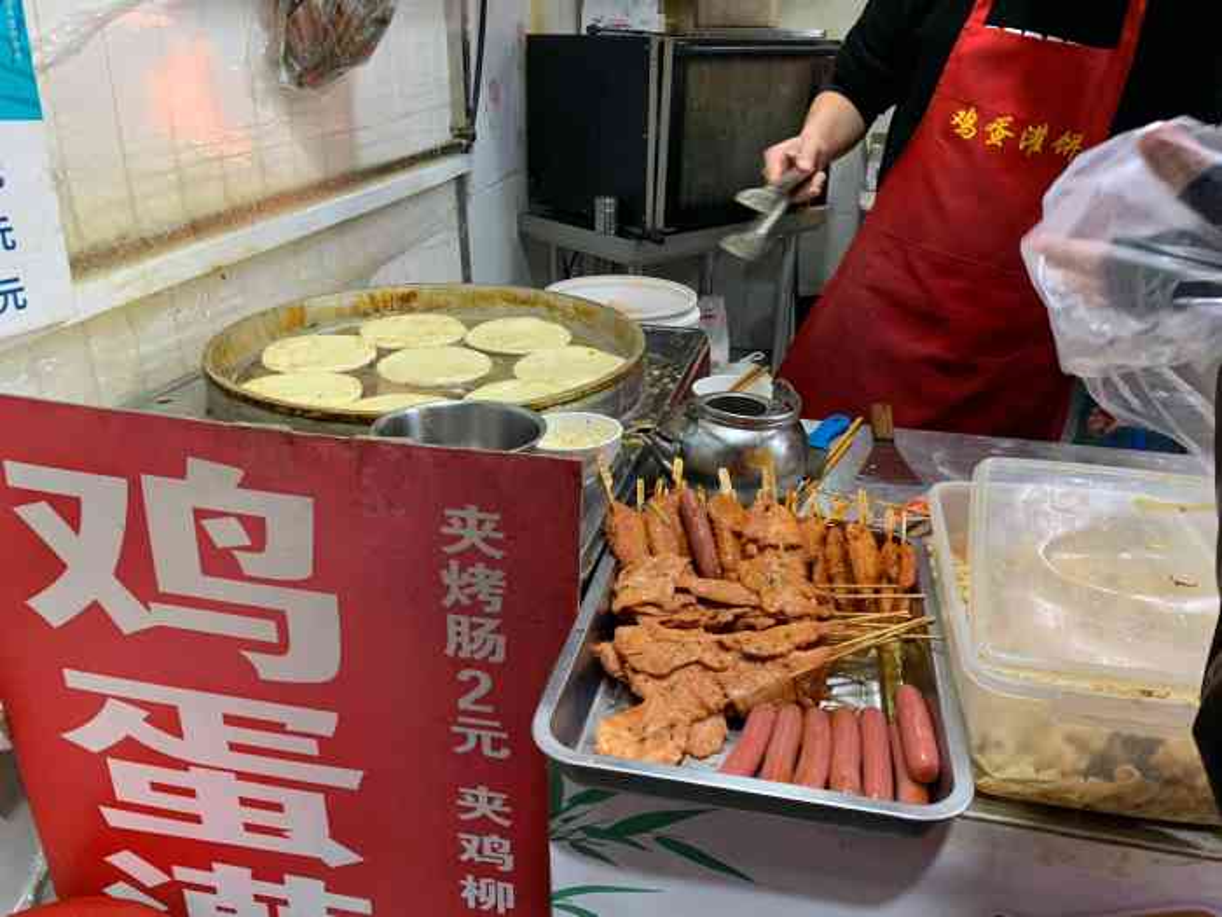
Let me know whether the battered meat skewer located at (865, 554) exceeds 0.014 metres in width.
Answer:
yes
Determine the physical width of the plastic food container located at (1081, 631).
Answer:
0.29 metres
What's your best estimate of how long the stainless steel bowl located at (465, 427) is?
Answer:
0.17 metres
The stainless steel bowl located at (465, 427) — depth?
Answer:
1.30 metres
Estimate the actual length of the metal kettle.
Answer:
0.17 metres
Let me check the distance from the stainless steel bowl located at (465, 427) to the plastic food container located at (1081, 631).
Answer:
0.62 metres
